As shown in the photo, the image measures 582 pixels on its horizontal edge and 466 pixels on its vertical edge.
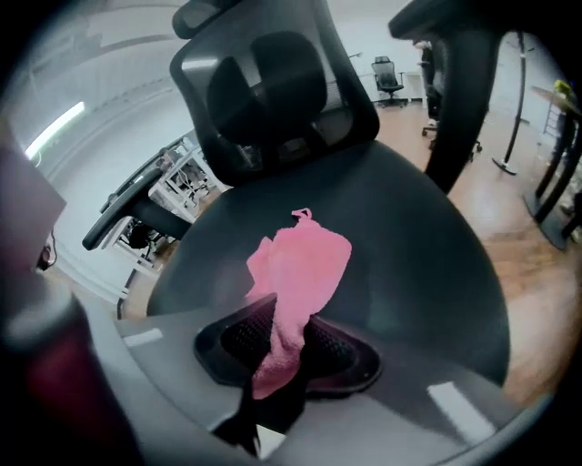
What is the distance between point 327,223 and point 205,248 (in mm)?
218

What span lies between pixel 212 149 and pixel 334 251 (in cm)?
42.0

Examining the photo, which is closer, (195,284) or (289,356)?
(289,356)

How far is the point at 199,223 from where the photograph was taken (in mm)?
310

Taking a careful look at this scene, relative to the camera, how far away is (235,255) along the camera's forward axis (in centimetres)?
18.3

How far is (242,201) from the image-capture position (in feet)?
0.995

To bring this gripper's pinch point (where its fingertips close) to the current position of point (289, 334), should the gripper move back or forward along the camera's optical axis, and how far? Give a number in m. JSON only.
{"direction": "back", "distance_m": 0.022}

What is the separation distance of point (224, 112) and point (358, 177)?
14.03 inches

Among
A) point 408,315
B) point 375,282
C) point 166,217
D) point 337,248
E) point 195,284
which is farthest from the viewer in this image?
point 166,217

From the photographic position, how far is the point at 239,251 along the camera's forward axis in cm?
18.5

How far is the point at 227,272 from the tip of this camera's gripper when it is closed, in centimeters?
9.7

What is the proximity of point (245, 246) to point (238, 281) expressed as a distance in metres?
0.053

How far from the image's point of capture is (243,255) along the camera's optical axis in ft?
0.581

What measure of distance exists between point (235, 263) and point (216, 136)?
0.353 meters

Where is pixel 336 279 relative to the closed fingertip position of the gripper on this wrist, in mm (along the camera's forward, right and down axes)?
(0, 44, -13)

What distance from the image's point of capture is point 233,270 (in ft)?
0.542

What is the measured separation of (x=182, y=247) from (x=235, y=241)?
18.0cm

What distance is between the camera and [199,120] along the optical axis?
10.75 inches

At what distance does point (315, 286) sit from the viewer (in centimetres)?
10.3

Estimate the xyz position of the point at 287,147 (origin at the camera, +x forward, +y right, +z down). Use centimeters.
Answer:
(31.5, -0.9, -21.1)

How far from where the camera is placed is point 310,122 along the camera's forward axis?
259 millimetres

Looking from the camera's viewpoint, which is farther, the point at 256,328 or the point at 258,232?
the point at 258,232

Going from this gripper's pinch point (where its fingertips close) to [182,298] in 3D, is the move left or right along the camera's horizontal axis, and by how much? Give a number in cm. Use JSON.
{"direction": "left", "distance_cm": 16.2}

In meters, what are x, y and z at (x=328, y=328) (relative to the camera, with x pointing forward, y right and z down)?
(0.068, 0.022, 0.056)

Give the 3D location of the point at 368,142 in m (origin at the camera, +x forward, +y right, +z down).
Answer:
(0.251, 0.173, -0.199)

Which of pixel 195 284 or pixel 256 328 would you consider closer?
pixel 256 328

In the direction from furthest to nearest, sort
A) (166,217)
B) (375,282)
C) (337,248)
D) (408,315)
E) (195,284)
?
(166,217) > (195,284) > (337,248) > (375,282) > (408,315)
